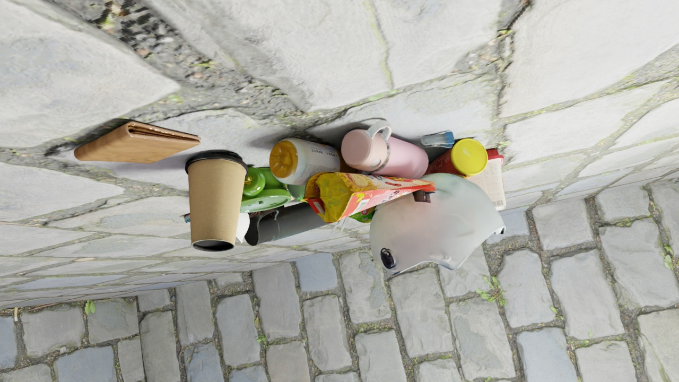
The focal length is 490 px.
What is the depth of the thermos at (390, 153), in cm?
78.3
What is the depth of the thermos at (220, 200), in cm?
71.6
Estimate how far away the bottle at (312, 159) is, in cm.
76.3
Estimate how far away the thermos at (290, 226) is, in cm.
108.7
